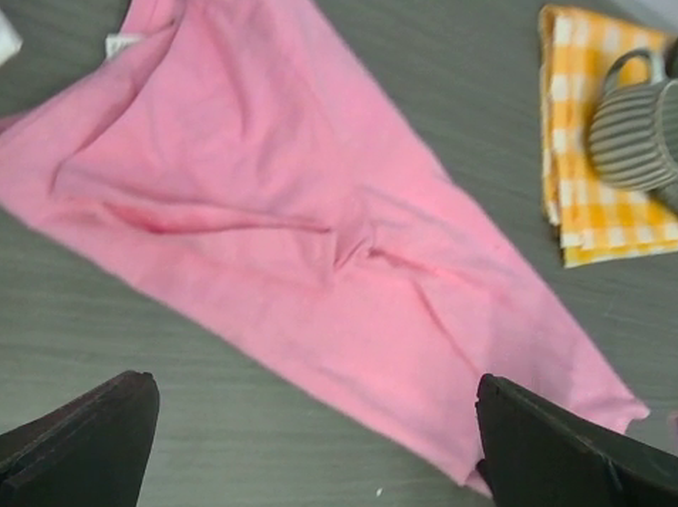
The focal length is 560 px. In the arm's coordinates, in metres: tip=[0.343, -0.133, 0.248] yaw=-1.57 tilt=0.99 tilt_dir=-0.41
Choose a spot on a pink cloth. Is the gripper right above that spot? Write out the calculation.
Pink cloth: pixel (230, 165)
Spot straight below the gripper: (127, 341)
Offset right in the picture ≈ 0.065 m
Offset up in the picture ≈ 0.117 m
Picture right, in the arm's axes = (cos(yaw), sin(yaw)) = (cos(-1.57), sin(-1.57)) = (0.001, -1.000)
Picture up, in the arm's axes = (-sin(yaw), cos(yaw)) = (1.000, 0.001)
Move = offset right * picture right + offset up * picture up = 0.065 * (0.001, -1.000) + 0.117 * (1.000, 0.001) = (0.117, -0.065) m
Goal = tip + move = (0.343, -0.133) + (0.117, -0.065) = (0.460, -0.198) m
Distance to move = sqrt(0.117^2 + (-0.065)^2) = 0.134 m
Lined up (within 0.02 m)? 0.134 >= 0.02, so no
